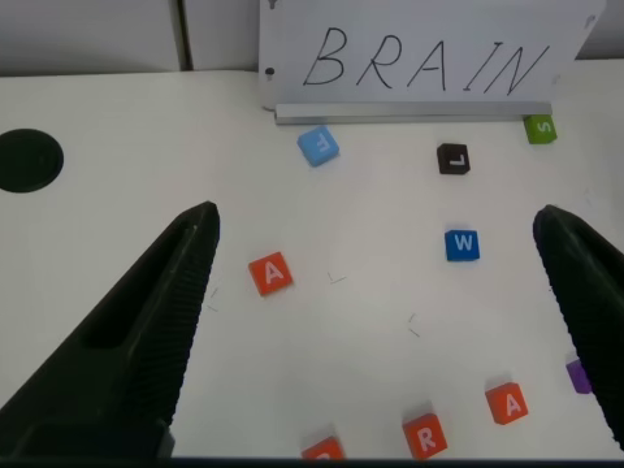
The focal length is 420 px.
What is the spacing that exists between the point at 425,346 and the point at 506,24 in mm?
323

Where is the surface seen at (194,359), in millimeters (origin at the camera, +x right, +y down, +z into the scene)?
(-97, 104, 355)

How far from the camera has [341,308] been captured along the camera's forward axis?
1.277 feet

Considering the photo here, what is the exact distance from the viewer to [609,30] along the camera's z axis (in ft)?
1.732

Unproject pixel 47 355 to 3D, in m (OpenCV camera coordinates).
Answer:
(-0.204, 0.094, 0.337)

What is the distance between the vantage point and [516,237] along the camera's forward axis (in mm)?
444

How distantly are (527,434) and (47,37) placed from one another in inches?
22.16

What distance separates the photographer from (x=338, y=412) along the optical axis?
14.34 inches

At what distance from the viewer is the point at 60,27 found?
0.360m

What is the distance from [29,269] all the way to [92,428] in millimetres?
346

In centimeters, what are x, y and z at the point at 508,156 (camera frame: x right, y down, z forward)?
(22.8, -8.9, 46.9)

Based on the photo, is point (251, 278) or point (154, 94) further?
point (154, 94)

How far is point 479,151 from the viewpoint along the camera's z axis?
0.464 m

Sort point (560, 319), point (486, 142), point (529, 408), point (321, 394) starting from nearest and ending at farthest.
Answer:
point (321, 394) < point (529, 408) < point (560, 319) < point (486, 142)

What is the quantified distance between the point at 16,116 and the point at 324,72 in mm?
275

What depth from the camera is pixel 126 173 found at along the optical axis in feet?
1.264

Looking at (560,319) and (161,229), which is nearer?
(161,229)

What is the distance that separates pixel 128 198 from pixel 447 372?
33.4cm

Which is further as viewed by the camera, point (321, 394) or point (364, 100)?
point (364, 100)

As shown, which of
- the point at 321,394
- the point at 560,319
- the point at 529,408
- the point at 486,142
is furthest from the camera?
the point at 486,142

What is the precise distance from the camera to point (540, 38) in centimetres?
41.4

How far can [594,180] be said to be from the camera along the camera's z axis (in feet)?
1.599

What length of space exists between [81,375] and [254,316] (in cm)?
30.5
